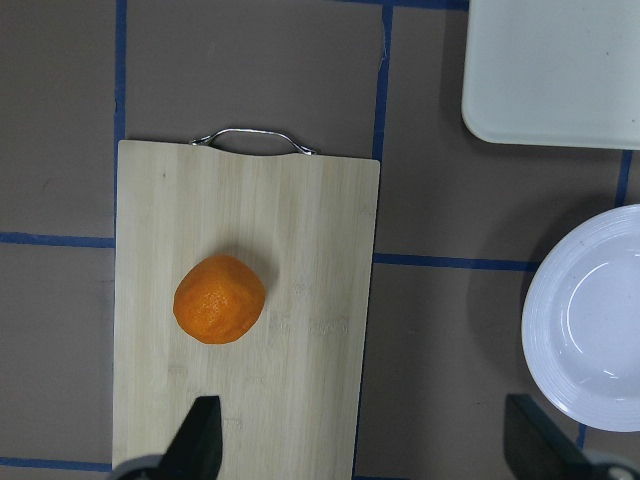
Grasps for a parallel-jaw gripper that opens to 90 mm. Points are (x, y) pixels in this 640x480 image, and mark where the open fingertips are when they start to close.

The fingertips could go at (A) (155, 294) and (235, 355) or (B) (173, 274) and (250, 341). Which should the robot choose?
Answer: B

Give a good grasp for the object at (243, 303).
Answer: [[178, 269], [261, 329]]

